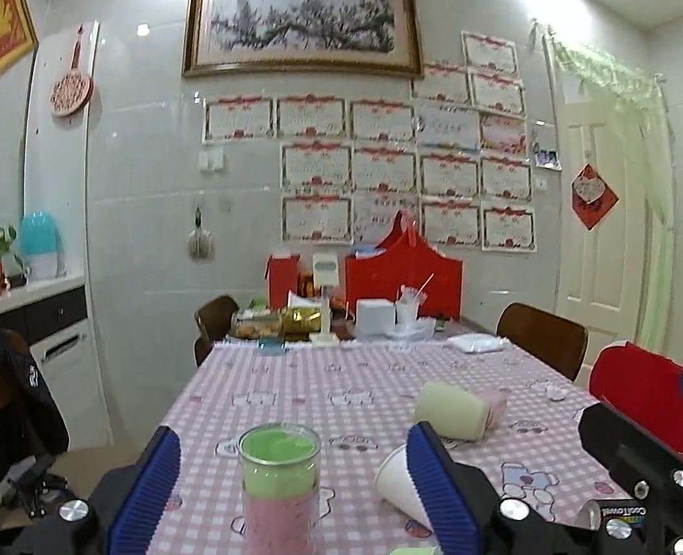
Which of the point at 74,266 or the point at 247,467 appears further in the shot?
the point at 74,266

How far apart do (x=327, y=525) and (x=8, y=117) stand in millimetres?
1882

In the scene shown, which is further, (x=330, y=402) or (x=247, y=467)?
(x=330, y=402)

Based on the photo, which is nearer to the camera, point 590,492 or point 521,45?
point 590,492

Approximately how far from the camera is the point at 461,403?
531 mm

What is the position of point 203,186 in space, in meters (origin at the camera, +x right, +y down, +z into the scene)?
(-0.526, -0.368, 1.445)

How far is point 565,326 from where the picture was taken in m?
1.04

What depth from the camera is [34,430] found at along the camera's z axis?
811 mm

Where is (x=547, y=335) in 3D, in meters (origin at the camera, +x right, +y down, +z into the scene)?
(0.640, 0.157, 1.085)

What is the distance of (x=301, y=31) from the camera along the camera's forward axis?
1.40 meters

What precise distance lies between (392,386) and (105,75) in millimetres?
1677

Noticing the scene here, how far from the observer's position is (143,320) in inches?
57.85

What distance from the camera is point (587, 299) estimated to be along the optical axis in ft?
7.40

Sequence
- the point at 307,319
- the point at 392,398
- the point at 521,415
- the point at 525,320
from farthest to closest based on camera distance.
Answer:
the point at 525,320 → the point at 307,319 → the point at 392,398 → the point at 521,415

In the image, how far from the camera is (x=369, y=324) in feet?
3.77

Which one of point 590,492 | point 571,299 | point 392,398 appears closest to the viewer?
point 590,492

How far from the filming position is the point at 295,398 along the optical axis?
0.69 m

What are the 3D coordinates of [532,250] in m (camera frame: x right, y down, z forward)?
(0.860, -0.141, 1.624)

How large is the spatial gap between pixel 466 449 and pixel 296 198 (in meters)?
1.17

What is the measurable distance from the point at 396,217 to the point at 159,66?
1173mm

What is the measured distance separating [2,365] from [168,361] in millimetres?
808

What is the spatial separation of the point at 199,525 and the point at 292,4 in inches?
70.04

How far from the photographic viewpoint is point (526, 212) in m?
1.60
